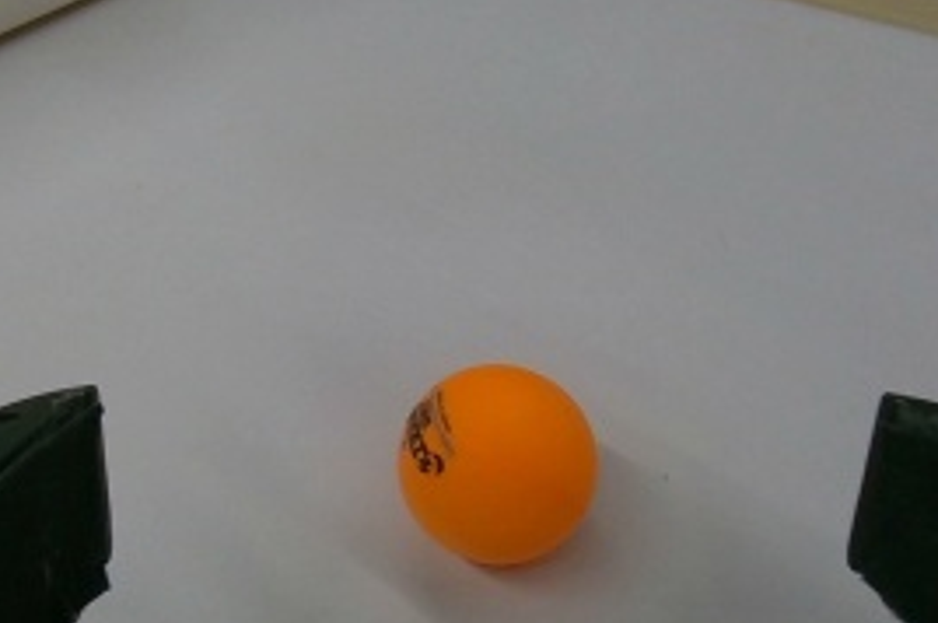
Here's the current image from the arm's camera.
Grasp planning: width of the ball at (x=498, y=463)?
About 3.8cm.
Range to the ball at (x=498, y=463)?
About 13.7cm.
